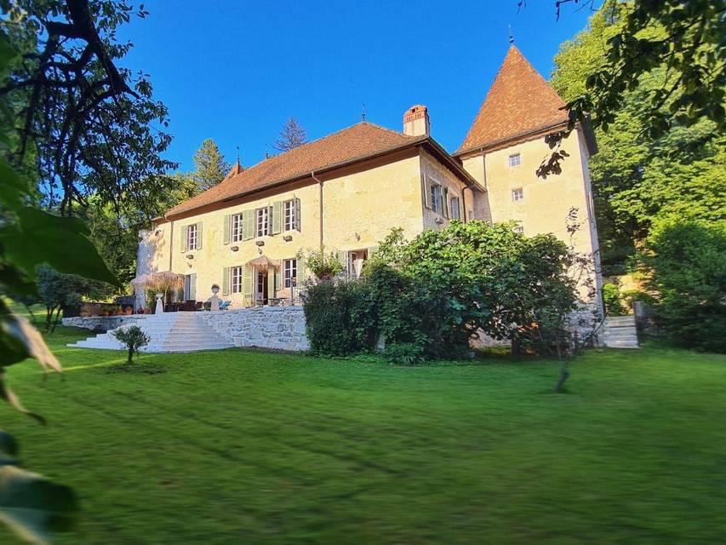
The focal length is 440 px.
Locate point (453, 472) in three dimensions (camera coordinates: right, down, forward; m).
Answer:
(0.60, 1.33, 2.93)

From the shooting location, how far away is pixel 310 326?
1349 cm

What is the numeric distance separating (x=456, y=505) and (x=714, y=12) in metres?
4.24

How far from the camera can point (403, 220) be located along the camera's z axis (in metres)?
16.2

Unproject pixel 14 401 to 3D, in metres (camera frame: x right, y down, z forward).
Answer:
(-0.46, 0.17, 0.60)

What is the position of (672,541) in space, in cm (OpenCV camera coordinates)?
(142, 123, 198)

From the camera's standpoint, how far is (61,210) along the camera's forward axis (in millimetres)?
5666

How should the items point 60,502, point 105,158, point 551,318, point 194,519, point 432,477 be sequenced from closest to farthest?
1. point 60,502
2. point 194,519
3. point 432,477
4. point 105,158
5. point 551,318

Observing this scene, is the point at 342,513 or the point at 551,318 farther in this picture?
the point at 551,318

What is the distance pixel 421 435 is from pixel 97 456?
8.31ft

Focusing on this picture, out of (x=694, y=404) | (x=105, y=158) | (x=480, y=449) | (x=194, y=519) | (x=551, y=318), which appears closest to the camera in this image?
(x=194, y=519)

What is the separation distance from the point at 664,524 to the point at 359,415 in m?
3.11

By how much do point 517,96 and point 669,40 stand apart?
1943cm

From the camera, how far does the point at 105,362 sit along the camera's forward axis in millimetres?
10207

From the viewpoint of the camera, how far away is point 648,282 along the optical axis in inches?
625

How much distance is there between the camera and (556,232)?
18475 mm

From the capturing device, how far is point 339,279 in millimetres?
14236

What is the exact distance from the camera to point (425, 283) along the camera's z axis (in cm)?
1214

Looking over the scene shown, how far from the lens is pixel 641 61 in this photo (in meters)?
4.28

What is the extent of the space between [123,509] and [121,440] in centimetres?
154

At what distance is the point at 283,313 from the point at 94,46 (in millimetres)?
10992

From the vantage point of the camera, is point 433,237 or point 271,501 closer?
point 271,501
